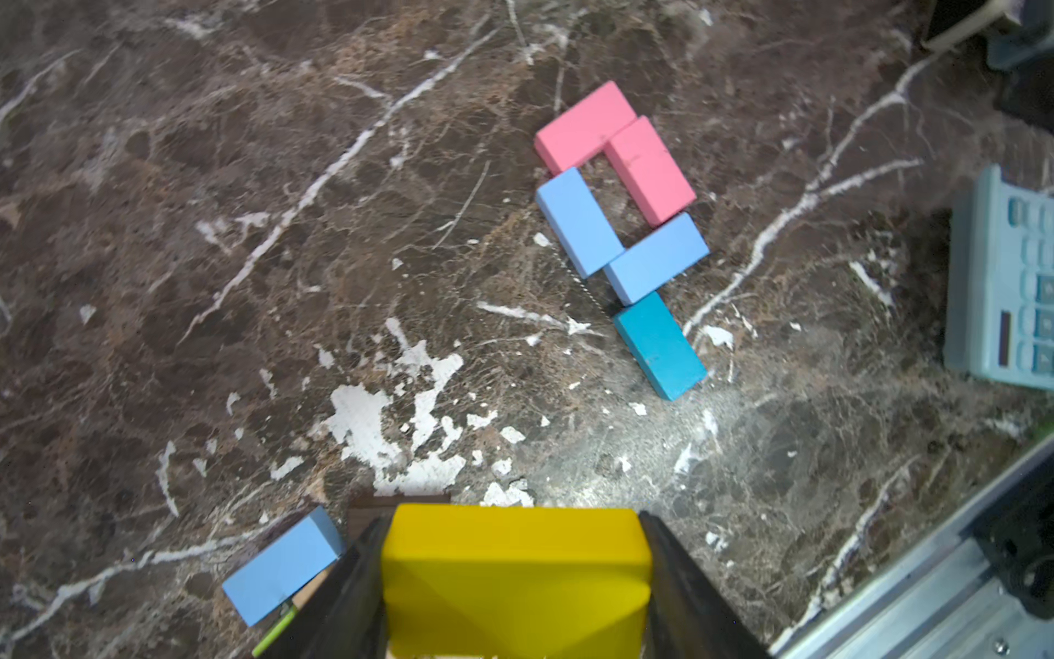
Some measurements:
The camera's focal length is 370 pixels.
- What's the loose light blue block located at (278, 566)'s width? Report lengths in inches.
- Approximately 1.2 in.
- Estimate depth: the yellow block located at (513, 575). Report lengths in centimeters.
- Approximately 7.9 cm.
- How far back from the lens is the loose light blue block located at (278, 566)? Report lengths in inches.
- Approximately 8.4 in.
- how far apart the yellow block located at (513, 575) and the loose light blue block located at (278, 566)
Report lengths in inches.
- Approximately 8.1 in.
